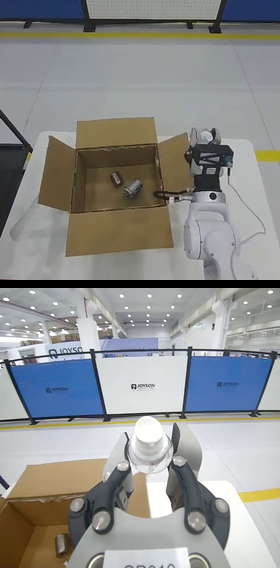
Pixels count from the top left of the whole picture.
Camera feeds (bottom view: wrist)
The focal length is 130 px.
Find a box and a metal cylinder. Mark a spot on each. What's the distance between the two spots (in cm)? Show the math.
Box: pixel (41, 478), depth ≈ 36.1 cm
Metal cylinder: pixel (61, 544), depth ≈ 33.3 cm
Offset across the image ≈ 18.8 cm
Depth offset = 36.1 - 33.3 = 2.8 cm
Distance = √(offset across the image² + depth offset²) = √(18.8² + 2.8²) = 19.0 cm
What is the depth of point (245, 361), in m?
2.096
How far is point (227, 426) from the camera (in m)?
2.205
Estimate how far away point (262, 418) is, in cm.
247.3
